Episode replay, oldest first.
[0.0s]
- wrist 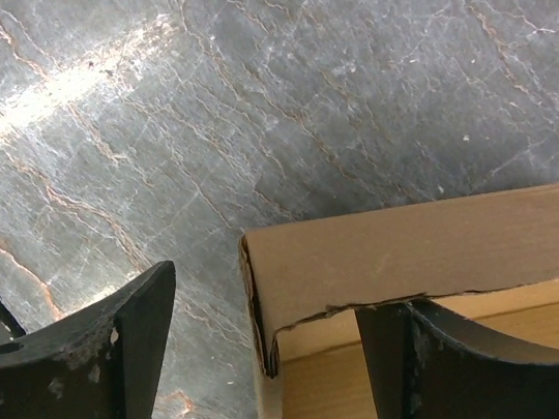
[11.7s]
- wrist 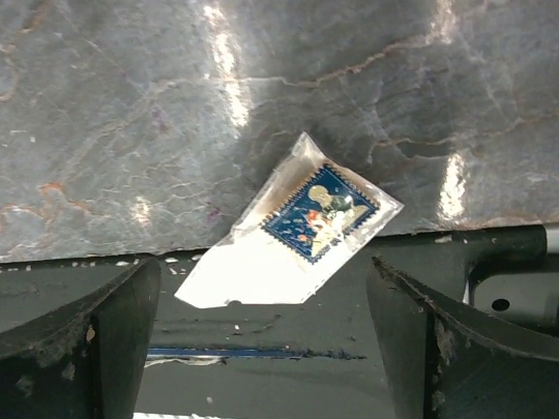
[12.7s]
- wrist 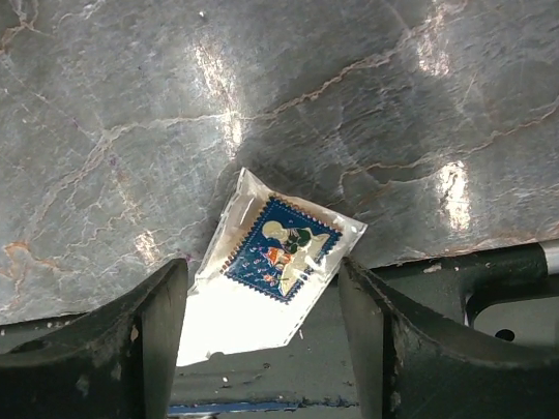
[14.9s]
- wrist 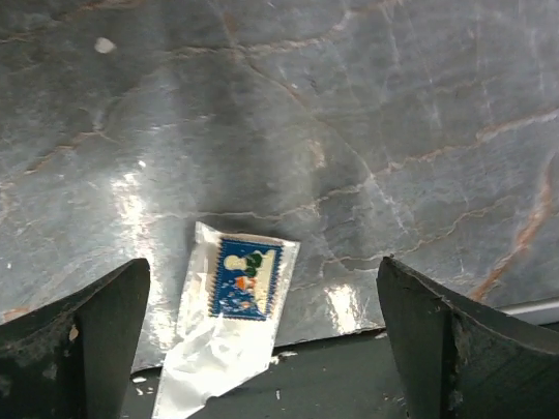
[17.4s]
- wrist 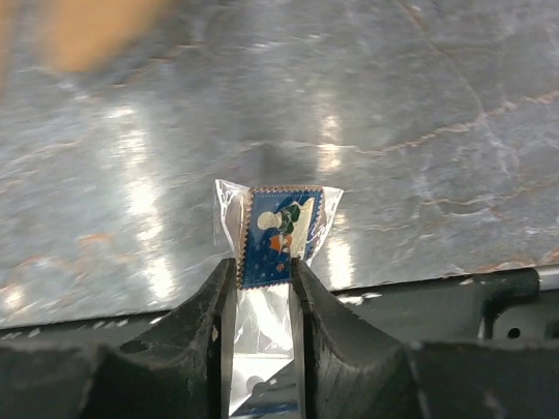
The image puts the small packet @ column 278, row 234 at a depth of 150 mm.
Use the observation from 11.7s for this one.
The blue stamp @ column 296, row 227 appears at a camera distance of 162 mm.
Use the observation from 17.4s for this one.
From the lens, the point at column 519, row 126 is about 178 mm away.
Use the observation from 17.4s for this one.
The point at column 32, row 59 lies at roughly 161 mm from the camera.
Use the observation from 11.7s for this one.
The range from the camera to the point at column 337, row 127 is 148 mm.
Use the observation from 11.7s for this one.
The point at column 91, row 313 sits 94 mm from the camera.
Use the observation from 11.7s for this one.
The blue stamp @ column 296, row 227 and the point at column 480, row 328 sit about 87 mm from each other.
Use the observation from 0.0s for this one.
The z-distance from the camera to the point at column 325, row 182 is 184 mm.
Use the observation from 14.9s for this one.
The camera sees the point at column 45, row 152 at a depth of 177 mm.
